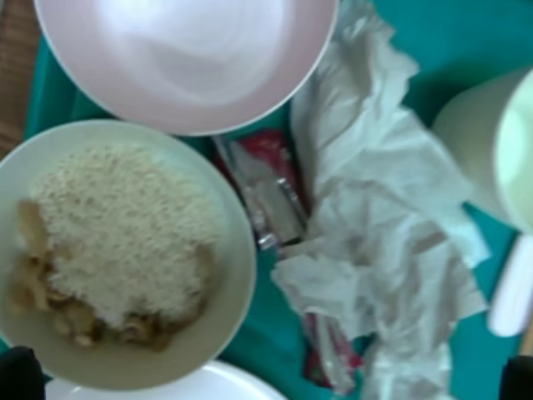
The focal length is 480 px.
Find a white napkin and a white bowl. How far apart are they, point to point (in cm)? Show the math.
White napkin: at (375, 271), depth ≈ 18.3 cm
White bowl: at (111, 366), depth ≈ 22.0 cm
Gap across the image ≈ 12.3 cm
Depth gap = 22.0 − 18.3 = 3.7 cm
Distance = √(gap across the image² + depth gap²) = √(12.3² + 3.7²) = 12.8 cm
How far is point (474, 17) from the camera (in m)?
0.24
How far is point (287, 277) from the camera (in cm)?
18.6
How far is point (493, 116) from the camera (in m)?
0.17
